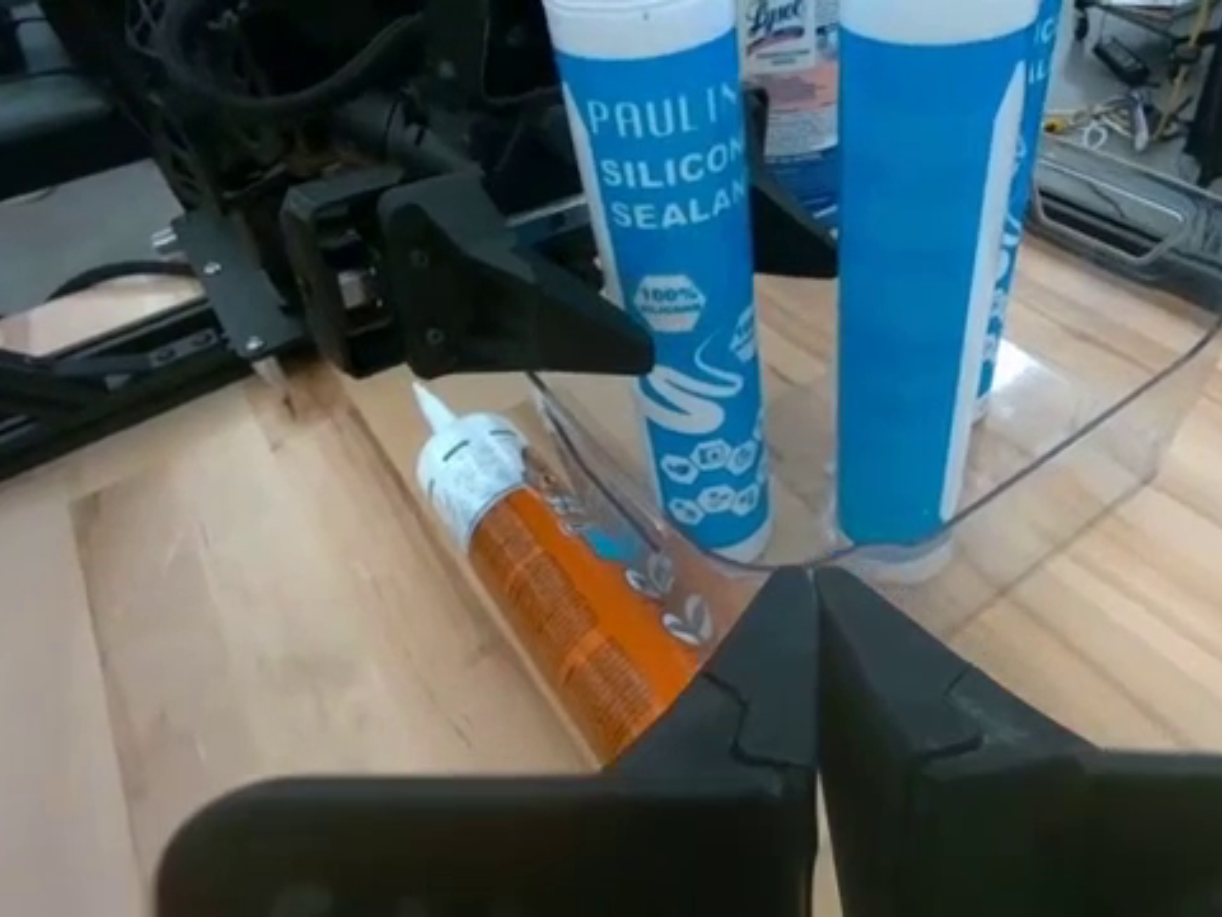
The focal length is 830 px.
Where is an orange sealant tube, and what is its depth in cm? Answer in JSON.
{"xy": [581, 612], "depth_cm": 27.7}
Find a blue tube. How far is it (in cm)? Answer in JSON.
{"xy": [933, 90], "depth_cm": 19.3}
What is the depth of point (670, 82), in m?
0.185
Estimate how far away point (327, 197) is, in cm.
21.6
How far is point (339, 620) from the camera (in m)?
0.341
